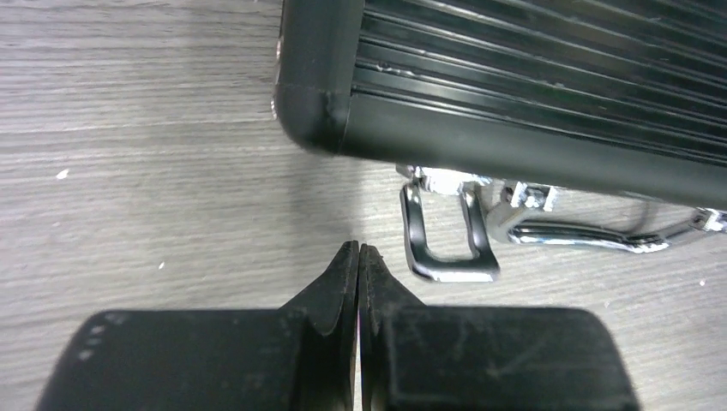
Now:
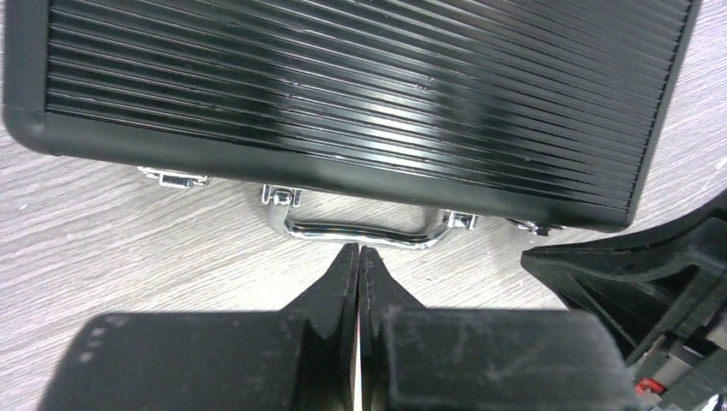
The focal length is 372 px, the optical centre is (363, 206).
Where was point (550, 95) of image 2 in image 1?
out of view
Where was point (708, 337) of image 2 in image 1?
out of view
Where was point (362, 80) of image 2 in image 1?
out of view
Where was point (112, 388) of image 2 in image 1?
on the gripper
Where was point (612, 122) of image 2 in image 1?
out of view
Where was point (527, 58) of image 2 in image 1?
out of view
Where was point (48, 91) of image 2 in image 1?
moved
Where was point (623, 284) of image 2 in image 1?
out of view
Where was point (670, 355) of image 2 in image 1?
out of view
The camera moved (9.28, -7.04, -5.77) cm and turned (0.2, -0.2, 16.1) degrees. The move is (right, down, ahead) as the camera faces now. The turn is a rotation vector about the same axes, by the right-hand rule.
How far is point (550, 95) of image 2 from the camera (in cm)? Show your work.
In image 1: out of view, so can't triangulate
Depth ≈ 18.2 cm
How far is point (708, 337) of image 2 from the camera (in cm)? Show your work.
In image 1: out of view, so can't triangulate
Depth ≈ 14.3 cm
